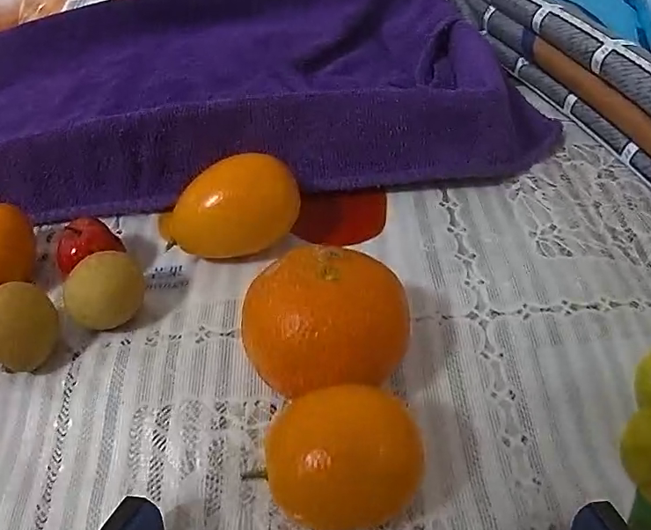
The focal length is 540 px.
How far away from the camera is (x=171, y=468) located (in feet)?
0.399

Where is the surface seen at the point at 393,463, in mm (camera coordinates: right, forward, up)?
(13, 97, -37)

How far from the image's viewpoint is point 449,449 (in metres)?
0.122

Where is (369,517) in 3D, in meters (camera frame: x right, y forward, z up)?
(0.008, 0.099, -0.050)

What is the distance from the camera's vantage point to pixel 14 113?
280mm

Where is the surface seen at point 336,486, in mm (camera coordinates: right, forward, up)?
(2, 96, -42)

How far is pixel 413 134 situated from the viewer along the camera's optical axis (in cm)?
18.3

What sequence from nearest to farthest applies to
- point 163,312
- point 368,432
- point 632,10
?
point 368,432, point 163,312, point 632,10

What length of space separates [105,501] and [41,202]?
12.3cm

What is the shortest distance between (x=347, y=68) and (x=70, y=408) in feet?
0.677

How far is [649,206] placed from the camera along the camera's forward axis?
18.8cm

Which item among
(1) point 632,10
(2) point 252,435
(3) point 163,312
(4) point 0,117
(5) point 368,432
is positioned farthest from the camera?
(1) point 632,10

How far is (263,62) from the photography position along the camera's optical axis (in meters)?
0.277

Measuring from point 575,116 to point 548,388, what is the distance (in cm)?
15.3

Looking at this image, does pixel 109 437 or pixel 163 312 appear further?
pixel 163 312

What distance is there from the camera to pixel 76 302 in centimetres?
14.8

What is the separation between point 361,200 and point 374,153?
0.71 inches

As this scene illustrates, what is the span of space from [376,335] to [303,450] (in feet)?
0.108

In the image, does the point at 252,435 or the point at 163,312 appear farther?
the point at 163,312

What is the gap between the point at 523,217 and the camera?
183 mm

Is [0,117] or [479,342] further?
[0,117]

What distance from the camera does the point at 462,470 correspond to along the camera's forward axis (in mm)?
117

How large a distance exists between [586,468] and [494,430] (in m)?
0.025
